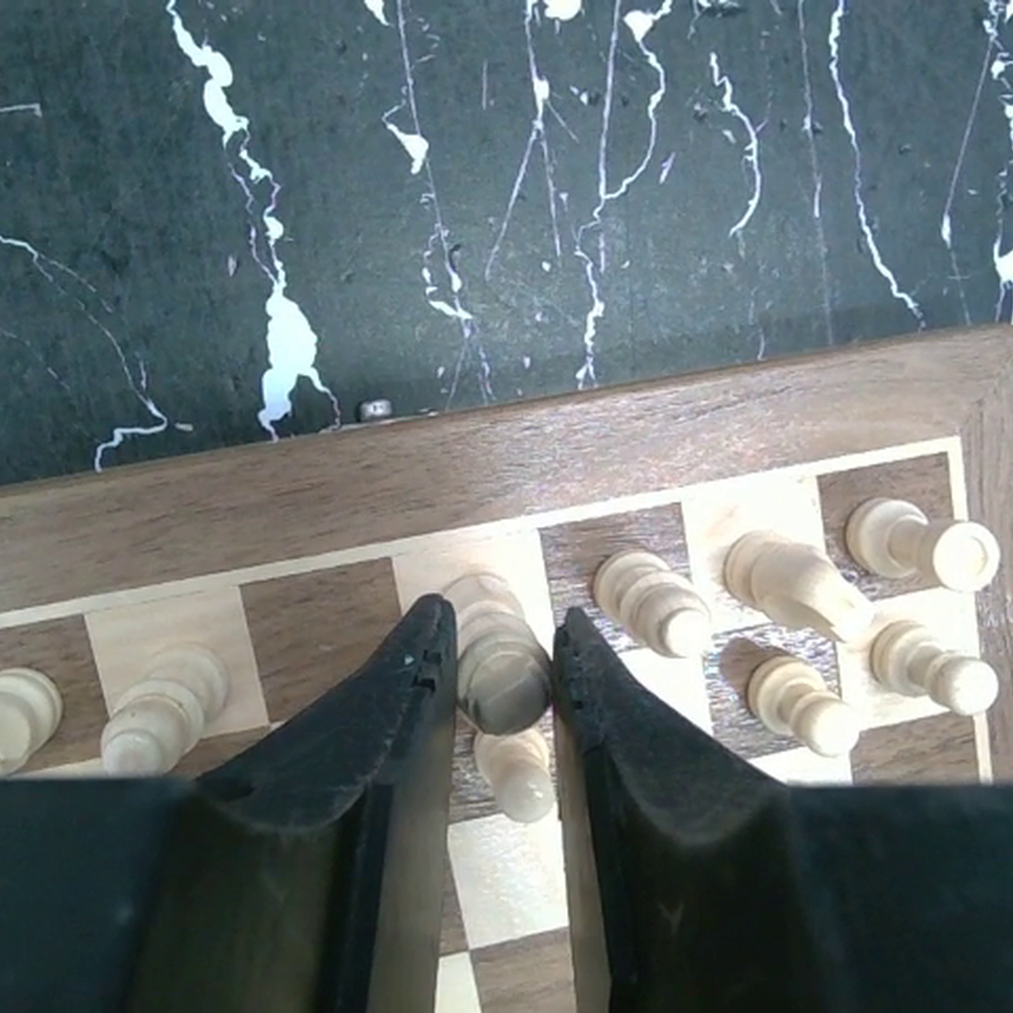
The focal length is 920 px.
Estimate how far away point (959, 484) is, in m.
0.199
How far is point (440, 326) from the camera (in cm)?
20.4
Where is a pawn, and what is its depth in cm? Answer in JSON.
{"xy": [946, 549], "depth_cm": 16.8}
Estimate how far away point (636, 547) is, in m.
0.191
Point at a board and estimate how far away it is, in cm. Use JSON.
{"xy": [252, 549], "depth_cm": 18.1}
